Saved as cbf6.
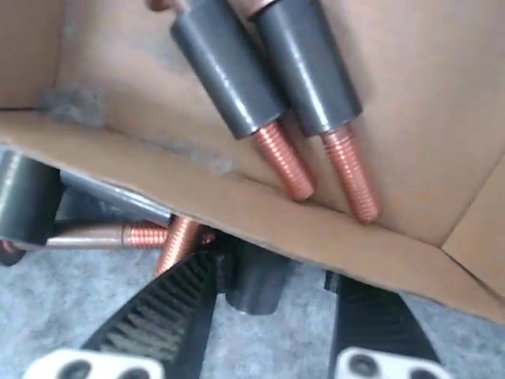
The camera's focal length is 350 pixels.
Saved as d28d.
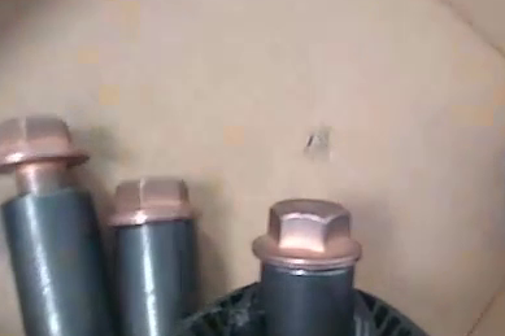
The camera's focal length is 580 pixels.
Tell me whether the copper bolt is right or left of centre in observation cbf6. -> right
